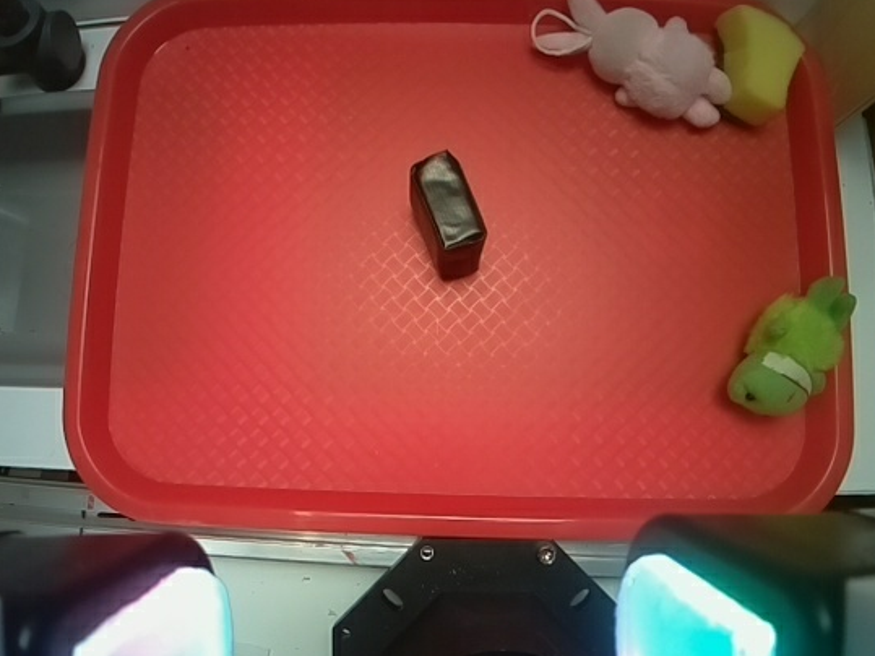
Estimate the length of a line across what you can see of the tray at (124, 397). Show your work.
True size ≈ 38.9 cm
Opposite edges: (79, 244), (842, 268)
Size in pixels = sqrt((842 - 79)^2 + (268 - 244)^2) = 763 px
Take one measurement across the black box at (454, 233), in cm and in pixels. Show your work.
True size ≈ 6.0 cm
Opposite edges: (424, 159), (471, 275)
Size in pixels = sqrt((471 - 424)^2 + (275 - 159)^2) = 125 px
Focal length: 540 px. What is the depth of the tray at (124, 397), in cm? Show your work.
Depth = focal length * true size / size in pixels = 540 * 38.9 / 763 = 27.5 cm
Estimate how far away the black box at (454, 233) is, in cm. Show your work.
Depth = focal length * true size / size in pixels = 540 * 6.0 / 125 = 25.9 cm
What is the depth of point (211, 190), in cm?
27.9
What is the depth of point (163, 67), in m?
0.285
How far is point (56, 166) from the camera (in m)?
0.287
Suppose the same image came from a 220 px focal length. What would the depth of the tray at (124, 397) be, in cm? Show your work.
Depth = focal length * true size / size in pixels = 220 * 38.9 / 763 = 11.2 cm
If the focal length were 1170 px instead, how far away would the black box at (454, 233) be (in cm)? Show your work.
Depth = focal length * true size / size in pixels = 1170 * 6.0 / 125 = 56.2 cm
